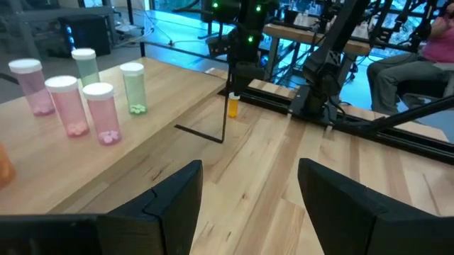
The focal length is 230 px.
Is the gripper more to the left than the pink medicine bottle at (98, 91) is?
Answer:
nope
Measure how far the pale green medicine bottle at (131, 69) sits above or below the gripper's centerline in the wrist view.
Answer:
The TCP, moving up or down in the tool frame to center on the pale green medicine bottle at (131, 69), needs to go 3 cm up.
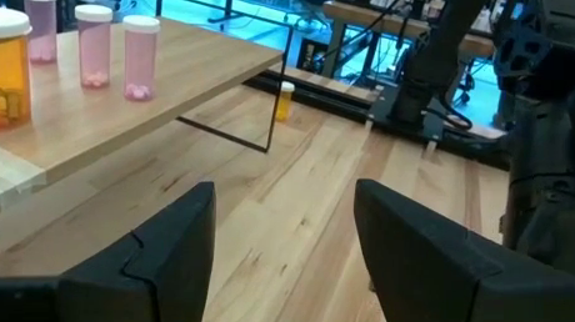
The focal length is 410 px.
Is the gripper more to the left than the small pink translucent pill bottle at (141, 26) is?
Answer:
nope
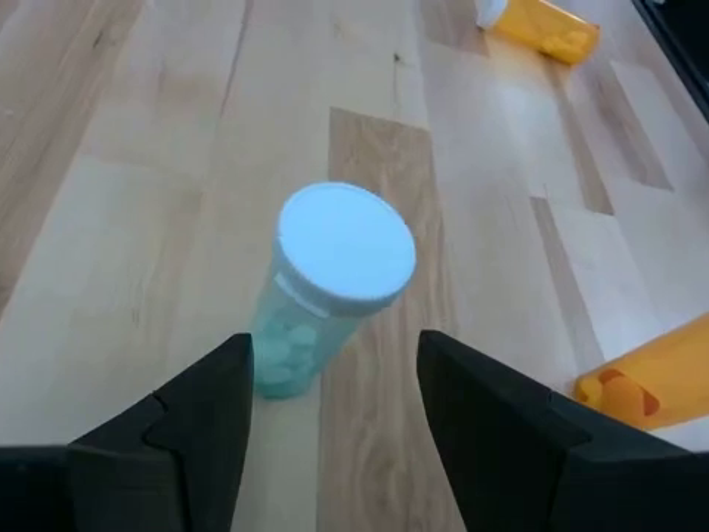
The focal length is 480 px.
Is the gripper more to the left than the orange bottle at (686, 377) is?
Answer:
yep
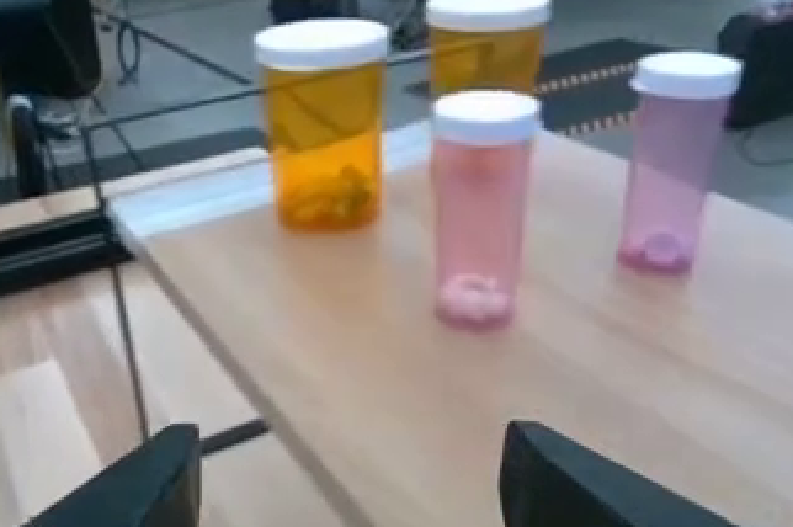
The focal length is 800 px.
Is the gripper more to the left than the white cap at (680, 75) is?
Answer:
yep
